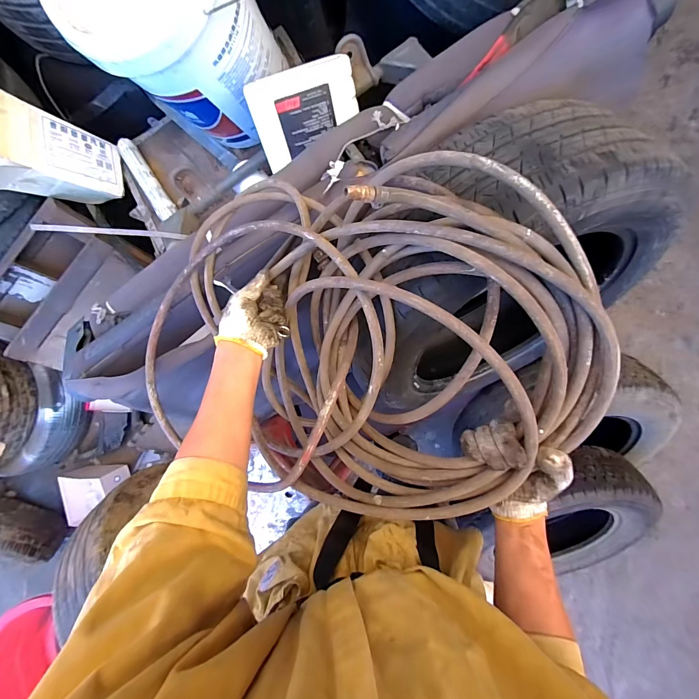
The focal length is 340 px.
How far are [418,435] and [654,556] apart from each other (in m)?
0.949

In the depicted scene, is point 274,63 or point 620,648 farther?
point 620,648

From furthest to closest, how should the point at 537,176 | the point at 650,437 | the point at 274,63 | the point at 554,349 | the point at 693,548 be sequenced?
1. the point at 693,548
2. the point at 650,437
3. the point at 274,63
4. the point at 537,176
5. the point at 554,349

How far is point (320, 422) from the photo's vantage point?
16.42 inches

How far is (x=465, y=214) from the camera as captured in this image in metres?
0.354

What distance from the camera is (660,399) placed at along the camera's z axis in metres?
0.874

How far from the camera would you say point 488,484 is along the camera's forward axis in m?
0.398

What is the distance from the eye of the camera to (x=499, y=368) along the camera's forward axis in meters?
0.352

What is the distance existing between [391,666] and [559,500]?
2.718ft

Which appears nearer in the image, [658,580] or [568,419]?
[568,419]

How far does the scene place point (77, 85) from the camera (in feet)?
3.084

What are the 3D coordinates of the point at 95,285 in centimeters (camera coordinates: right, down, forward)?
(-72.2, -18.3, 97.3)

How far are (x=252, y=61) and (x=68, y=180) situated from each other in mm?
552

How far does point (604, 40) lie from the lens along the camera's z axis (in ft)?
1.640

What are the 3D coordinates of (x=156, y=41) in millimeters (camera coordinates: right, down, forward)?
(-305, -486, 541)

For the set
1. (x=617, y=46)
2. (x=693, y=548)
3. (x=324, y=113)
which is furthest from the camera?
(x=693, y=548)

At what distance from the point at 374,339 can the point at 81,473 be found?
1.939 metres

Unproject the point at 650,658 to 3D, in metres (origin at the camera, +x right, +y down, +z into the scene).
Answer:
(1.112, 1.141, 1.265)

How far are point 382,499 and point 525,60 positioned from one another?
654mm

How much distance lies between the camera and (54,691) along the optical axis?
0.650ft

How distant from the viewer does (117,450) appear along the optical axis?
1659 millimetres

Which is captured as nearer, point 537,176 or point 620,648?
point 537,176

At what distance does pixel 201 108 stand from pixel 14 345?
2.793 feet
